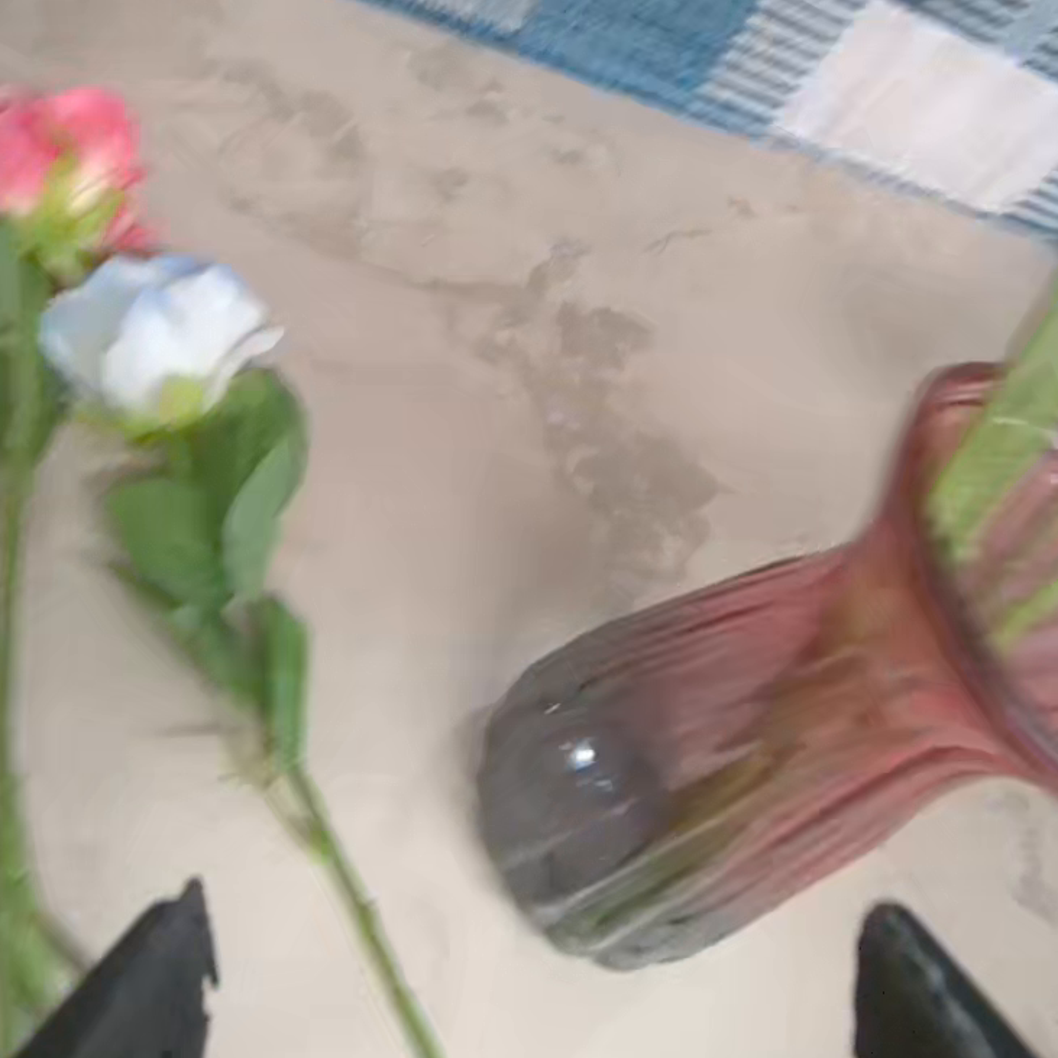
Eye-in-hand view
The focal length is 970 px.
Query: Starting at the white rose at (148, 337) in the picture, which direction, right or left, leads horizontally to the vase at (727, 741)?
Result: right
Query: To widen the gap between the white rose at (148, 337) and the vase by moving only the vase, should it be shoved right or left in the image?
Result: right
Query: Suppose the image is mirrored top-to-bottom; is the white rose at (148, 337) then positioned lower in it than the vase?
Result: yes
